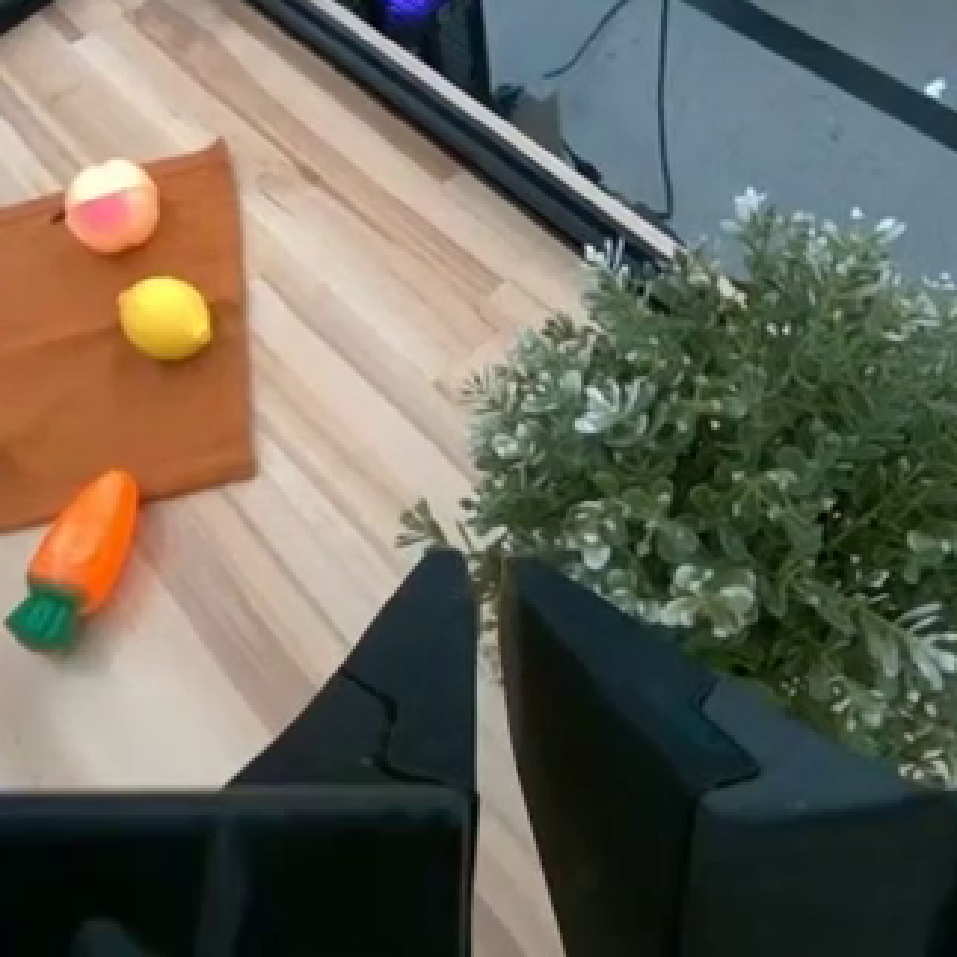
- As the camera sees it, on which side, left or right, is the potted plant free to be touched without a sideways swipe also catching the lemon?
- right
- Suppose this picture is shown in a mirrored, selfie-style preview. Does the lemon appear on the left or right side of the potted plant?
- right
- Which thirds line could the carrot reach without crossing the centre of the frame: left or right?
- left
- Viewed upside down, would the carrot look higher in the photo than the lemon?
- yes
- If the carrot had to be moved to sit on the centre marker, should it go left or right?
- right
